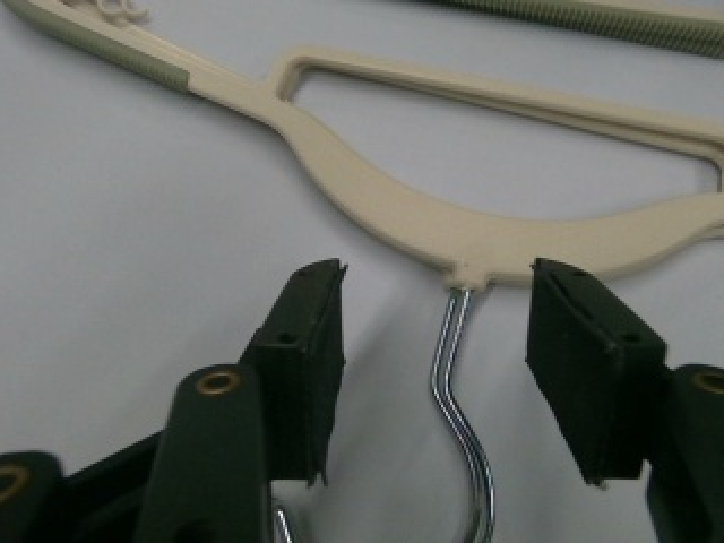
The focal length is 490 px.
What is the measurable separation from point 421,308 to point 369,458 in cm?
4.1

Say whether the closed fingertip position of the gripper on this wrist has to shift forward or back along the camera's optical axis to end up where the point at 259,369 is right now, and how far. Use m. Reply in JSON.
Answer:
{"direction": "back", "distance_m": 0.040}

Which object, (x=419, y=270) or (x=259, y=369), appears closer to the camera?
(x=259, y=369)

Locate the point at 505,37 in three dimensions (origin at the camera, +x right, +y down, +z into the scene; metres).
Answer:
(0.054, -0.088, 0.181)

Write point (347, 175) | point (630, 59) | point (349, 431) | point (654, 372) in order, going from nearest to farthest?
point (654, 372) → point (349, 431) → point (347, 175) → point (630, 59)

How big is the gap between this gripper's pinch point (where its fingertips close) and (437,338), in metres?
0.020

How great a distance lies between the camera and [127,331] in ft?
0.439

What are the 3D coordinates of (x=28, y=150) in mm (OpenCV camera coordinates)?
(-107, -39, 163)

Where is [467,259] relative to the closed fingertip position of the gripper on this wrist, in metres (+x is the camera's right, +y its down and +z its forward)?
(0.014, -0.011, 0.023)

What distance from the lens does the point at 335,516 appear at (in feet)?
0.366

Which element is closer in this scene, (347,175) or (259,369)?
(259,369)

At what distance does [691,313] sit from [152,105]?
0.180 meters

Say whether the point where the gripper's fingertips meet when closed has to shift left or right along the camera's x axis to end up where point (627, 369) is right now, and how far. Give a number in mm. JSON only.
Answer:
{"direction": "right", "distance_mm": 23}

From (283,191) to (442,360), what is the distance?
7.0 centimetres

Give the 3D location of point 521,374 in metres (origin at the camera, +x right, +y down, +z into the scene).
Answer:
(0.041, 0.027, 0.125)

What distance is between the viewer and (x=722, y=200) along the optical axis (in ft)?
0.461

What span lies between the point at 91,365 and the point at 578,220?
139 millimetres

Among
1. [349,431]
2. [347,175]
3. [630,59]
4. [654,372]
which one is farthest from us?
[630,59]

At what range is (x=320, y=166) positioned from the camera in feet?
0.498

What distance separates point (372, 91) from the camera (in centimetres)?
17.0

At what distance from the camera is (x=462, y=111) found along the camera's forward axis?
6.50 inches

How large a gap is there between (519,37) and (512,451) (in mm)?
148

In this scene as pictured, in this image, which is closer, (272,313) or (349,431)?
(272,313)

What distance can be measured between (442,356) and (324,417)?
0.054 m

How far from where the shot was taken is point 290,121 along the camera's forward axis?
160 millimetres

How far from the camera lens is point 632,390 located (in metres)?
0.069

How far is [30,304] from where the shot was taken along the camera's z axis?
0.138m
